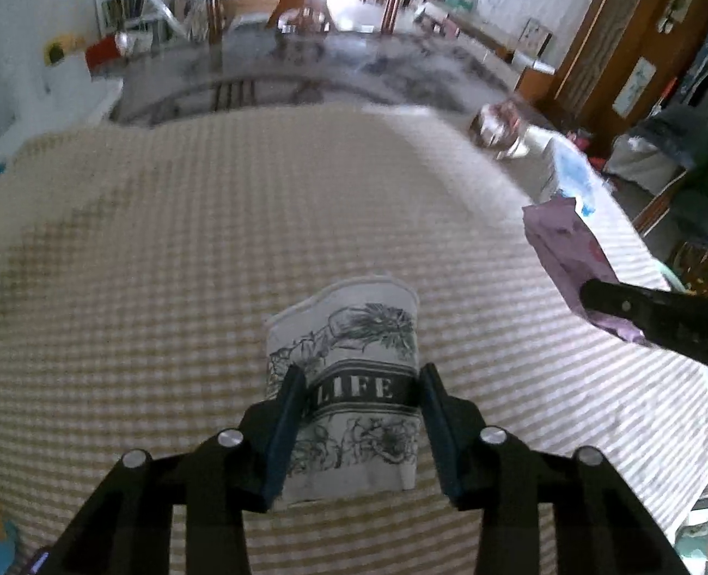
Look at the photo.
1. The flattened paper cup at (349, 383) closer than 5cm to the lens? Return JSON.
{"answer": false}
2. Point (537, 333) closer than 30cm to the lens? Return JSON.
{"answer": true}
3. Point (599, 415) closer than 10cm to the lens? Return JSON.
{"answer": false}
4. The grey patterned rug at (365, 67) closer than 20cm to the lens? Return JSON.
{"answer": false}
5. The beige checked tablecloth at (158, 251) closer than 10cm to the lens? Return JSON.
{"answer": false}
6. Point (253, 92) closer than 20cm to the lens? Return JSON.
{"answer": false}
